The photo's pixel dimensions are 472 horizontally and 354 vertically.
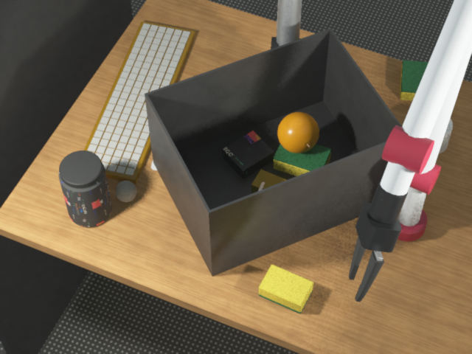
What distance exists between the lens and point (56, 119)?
7.486ft

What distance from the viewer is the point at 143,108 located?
209.9 cm

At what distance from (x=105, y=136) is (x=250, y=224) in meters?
0.438

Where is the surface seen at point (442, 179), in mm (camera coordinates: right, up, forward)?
(423, -5, 2003)

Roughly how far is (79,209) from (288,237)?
1.336 feet

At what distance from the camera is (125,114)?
6.853 feet

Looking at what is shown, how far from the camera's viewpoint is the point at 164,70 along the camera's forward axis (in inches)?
85.09

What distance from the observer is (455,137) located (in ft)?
6.778

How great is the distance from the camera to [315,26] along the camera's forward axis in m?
3.364

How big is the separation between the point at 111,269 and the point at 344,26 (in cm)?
174.4

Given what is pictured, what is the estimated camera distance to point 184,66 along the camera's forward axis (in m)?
2.190

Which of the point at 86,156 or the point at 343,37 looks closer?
the point at 86,156

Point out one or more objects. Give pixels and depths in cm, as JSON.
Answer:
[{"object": "jar", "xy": [85, 188], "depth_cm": 183.7}, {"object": "sponge", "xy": [285, 288], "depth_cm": 182.0}]

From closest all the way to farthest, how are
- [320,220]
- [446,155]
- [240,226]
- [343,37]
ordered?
[240,226]
[320,220]
[446,155]
[343,37]

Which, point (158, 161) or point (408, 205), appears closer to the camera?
point (408, 205)

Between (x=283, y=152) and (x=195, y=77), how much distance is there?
25.3 cm

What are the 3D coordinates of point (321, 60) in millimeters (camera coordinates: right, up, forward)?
(175, 238, 2011)

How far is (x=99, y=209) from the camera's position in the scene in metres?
1.904
